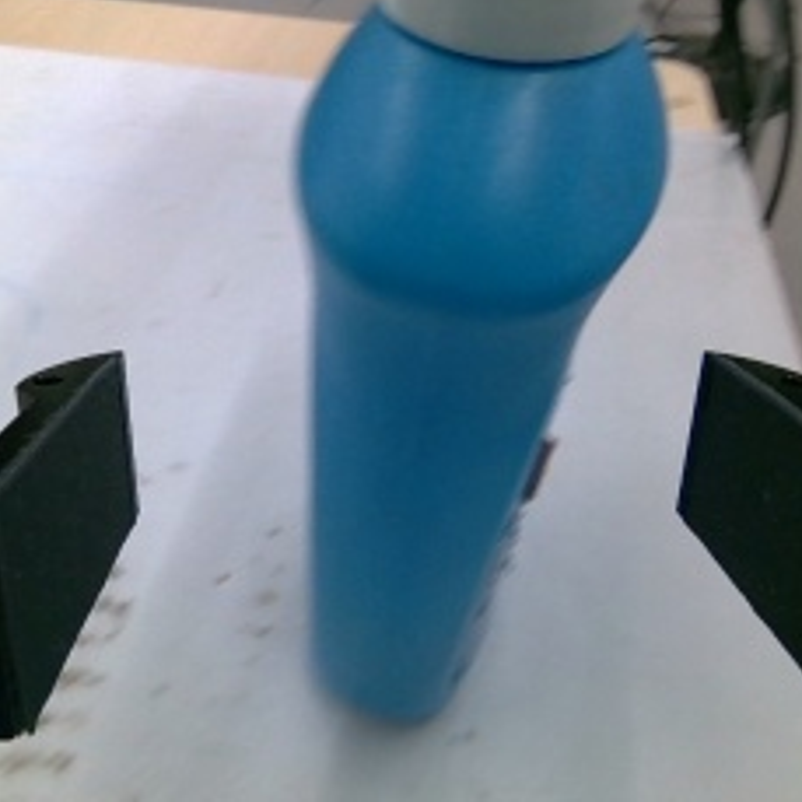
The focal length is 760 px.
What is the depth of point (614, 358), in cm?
29.6
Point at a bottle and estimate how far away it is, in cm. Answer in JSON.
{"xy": [481, 159], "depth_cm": 9.0}
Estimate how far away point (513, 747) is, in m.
0.20
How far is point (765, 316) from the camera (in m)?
0.31
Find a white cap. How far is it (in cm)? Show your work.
Position in the image: (495, 8)
Edge pixels: (386, 12), (635, 12)
Span in pixels = 635 − 386 = 249 px
Actual span ≈ 3.0 cm
Depth = focal length × actual span ÷ span in pixels = 760 × 3.0 ÷ 249 = 9.2 cm
